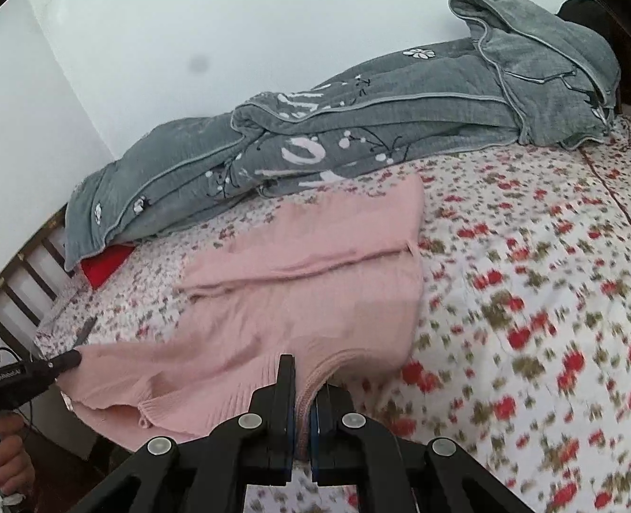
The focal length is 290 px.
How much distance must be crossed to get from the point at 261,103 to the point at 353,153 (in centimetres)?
27.9

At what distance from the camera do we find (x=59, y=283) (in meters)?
0.83

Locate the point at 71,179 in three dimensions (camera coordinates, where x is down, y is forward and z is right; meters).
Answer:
(-0.389, 0.936, -1.078)

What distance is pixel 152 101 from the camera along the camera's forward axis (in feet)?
2.98

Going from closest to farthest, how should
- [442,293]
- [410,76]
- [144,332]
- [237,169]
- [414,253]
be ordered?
[442,293], [414,253], [144,332], [410,76], [237,169]

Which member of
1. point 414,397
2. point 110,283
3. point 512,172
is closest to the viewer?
point 414,397

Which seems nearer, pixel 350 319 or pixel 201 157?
pixel 350 319

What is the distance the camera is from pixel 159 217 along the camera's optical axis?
77.7cm

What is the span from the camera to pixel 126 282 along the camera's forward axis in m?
0.73

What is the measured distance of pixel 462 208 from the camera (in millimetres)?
362

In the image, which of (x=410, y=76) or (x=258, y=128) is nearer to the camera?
(x=410, y=76)

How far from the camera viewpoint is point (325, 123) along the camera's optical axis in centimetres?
58.0

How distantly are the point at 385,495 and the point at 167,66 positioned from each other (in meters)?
1.21

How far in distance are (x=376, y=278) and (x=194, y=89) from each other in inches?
38.03

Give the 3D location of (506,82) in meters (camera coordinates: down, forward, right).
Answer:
(-0.341, 0.389, 0.361)

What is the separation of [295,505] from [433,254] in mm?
296

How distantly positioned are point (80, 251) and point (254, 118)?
0.77 metres

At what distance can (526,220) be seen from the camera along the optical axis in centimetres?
28.2

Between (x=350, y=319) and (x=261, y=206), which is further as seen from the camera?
(x=261, y=206)

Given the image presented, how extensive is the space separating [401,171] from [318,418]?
0.53 m

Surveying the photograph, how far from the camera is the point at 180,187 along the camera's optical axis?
71.7 centimetres

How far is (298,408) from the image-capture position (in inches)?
3.41

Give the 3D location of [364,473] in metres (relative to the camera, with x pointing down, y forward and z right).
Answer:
(0.053, 0.057, 0.013)
